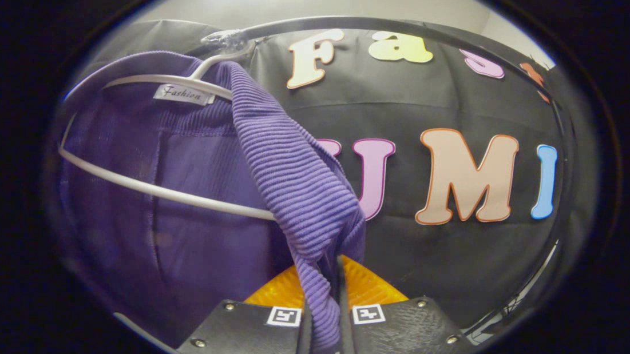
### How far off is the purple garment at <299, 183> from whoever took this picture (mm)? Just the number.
101

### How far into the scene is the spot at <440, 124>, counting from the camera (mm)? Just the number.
401

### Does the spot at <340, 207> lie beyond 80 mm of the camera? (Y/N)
Y

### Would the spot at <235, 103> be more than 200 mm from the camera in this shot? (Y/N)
N

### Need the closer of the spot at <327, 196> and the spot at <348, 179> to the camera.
spot at <327, 196>

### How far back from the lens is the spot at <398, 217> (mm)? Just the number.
473

